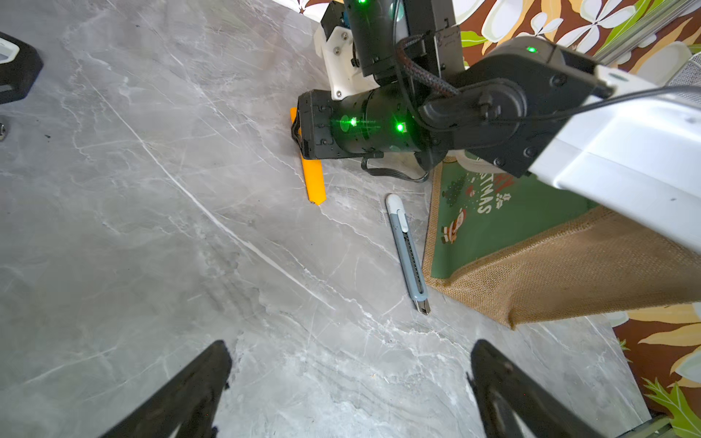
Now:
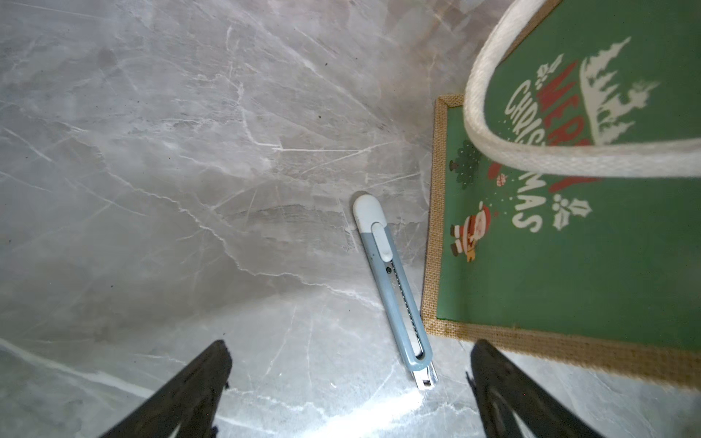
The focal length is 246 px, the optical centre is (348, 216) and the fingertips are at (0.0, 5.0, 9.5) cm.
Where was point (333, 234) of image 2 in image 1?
[373, 211]
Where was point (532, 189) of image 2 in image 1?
[487, 194]
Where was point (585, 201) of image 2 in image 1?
[508, 193]
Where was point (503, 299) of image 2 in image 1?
[472, 248]
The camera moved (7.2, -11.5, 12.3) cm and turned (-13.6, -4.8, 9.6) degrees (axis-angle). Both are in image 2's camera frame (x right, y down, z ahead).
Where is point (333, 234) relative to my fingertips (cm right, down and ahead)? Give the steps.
Match in image 1: (373, 211)
Lens distortion: small
Without the rotation = (373, 211) rotated by (13.6, 4.8, -9.6) degrees = (389, 145)
Shift in y = 145 - 234 = -89 px
Pixels from centre = 145 - 216 = -71 px
Depth = (focal length · move down - pixels from centre · move ahead) / shift = (246 · (-11.5) - (-71) · 12.3) / (-89) = (-2829 - (-873.3)) / (-89) = -1955.7 / (-89) = 22.0 cm
Right of the camera = (x - centre x) · depth / focal length = (333 - 348) · 22.0 / 246 = -1.3 cm
Down from the camera = (y - centre y) · depth / focal length = (234 - 216) · 22.0 / 246 = 1.6 cm
From the fingertips = (right, down, depth) - fingertips = (-1.3, 1.6, 22.0) - (0.0, 5.0, 9.5) = (-1.3, -3.4, 12.5) cm
Would closing now pinch that exact spot? no
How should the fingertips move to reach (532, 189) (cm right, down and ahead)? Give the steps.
Match in image 1: (487, 194)
Lens distortion: small
Without the rotation = (487, 194) rotated by (13.6, 4.8, -9.6) degrees = (514, 102)
Shift in y = 102 - 189 = -87 px
Pixels from centre = 102 - 216 = -114 px
Depth = (focal length · move down - pixels from centre · move ahead) / shift = (246 · (-11.5) - (-114) · 12.3) / (-87) = (-2829 - (-1402.2)) / (-87) = -1426.8 / (-87) = 16.4 cm
Right of the camera = (x - centre x) · depth / focal length = (532 - 348) · 16.4 / 246 = 12.3 cm
Down from the camera = (y - centre y) · depth / focal length = (189 - 216) · 16.4 / 246 = -1.8 cm
From the fingertips = (right, down, depth) - fingertips = (12.3, -1.8, 16.4) - (0.0, 5.0, 9.5) = (12.3, -6.8, 6.9) cm
Would closing now pinch that exact spot? no
